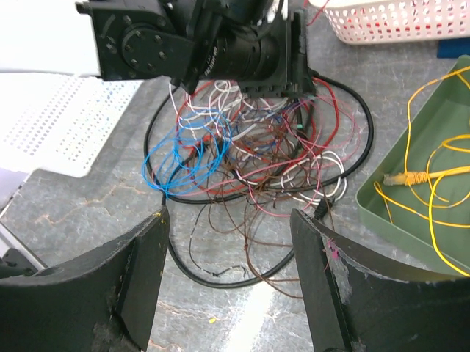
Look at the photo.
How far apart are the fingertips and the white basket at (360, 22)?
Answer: 0.366 metres
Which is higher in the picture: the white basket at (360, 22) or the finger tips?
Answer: the white basket at (360, 22)
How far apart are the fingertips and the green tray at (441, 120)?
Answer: 0.326 metres
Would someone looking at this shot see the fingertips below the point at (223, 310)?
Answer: no
